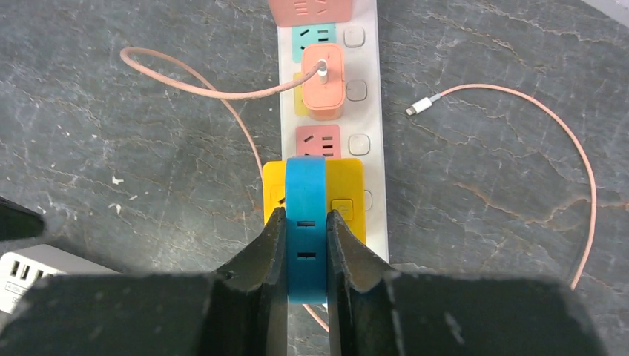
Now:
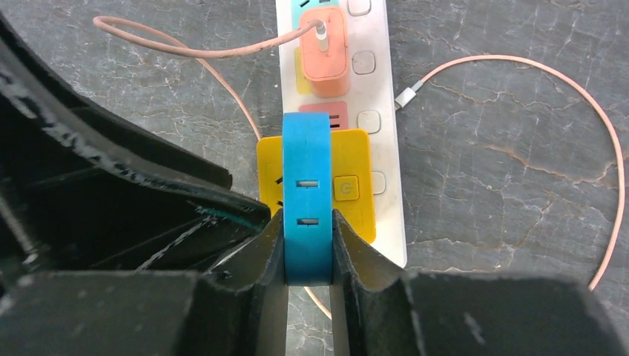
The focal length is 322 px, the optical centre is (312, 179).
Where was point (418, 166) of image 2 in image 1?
[394, 196]
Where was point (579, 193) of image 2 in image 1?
[529, 232]
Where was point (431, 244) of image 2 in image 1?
[399, 267]
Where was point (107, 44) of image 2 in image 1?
[110, 51]
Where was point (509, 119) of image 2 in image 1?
[477, 162]
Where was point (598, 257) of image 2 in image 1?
hidden
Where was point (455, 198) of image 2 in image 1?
[423, 227]
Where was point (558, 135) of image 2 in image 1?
[517, 179]
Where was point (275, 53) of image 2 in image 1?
[273, 78]
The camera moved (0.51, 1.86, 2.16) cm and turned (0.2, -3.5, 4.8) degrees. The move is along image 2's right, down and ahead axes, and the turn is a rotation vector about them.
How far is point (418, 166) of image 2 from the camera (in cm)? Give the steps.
In image 1: (394, 196)
Lens distortion: small
Without the rotation = (394, 196) rotated by (-0.2, 3.5, -4.8) degrees = (417, 190)
Shift in y = 190 - 166 = 24 px
Pixels from centre = 190 - 179 = 11 px
Depth = (focal length * move down - pixels from centre * move ahead) / shift = (322 * 1.86 - 11 * 2.16) / 24 = (598.92 - 23.76) / 24 = 575.16 / 24 = 24.0 cm
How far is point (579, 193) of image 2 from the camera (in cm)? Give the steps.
In image 1: (529, 232)
Lens distortion: small
Without the rotation = (529, 232) rotated by (-0.2, 3.5, -4.8) degrees = (563, 216)
Shift in y = 216 - 193 = 23 px
Pixels from centre = 216 - 179 = 37 px
Depth = (focal length * move down - pixels from centre * move ahead) / shift = (322 * 1.86 - 37 * 2.16) / 23 = (598.92 - 79.92) / 23 = 519 / 23 = 22.6 cm
